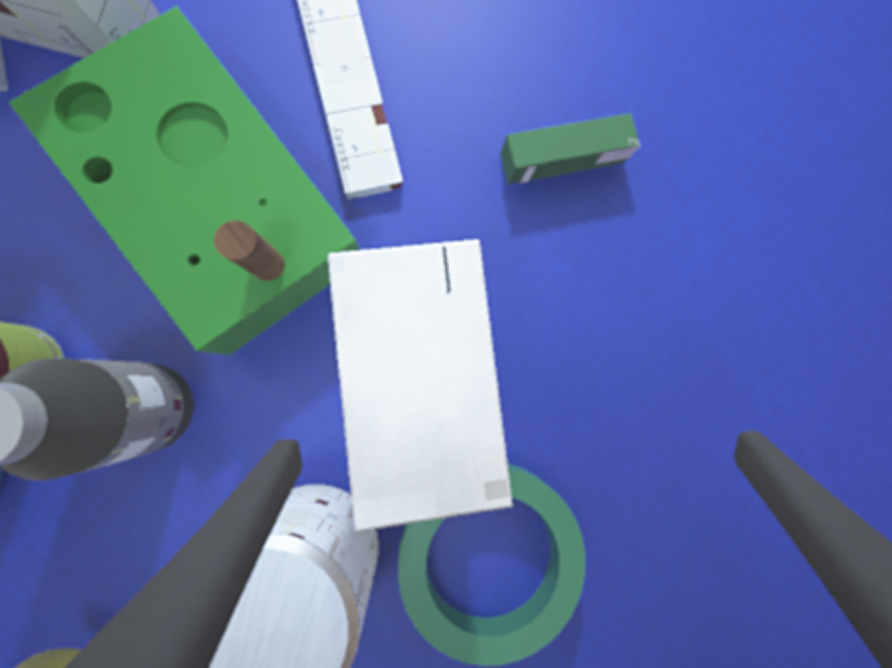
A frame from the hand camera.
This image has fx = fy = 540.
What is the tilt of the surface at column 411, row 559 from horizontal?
About 1°
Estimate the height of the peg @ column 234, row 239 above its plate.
About 52 mm
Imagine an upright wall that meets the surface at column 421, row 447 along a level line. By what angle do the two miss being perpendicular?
About 0°
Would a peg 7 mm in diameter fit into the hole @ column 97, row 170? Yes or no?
Yes
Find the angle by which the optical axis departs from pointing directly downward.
About 5°
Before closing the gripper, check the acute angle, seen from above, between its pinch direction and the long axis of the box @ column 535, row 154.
About 12°
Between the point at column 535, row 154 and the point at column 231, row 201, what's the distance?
About 173 mm
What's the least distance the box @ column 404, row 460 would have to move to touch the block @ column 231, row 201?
About 30 mm
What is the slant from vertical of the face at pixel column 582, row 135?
About 90°
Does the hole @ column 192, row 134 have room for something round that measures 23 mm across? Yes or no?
Yes
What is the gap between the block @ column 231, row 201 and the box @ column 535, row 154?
About 104 mm
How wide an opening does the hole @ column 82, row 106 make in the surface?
About 27 mm
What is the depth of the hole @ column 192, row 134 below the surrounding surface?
About 6 mm
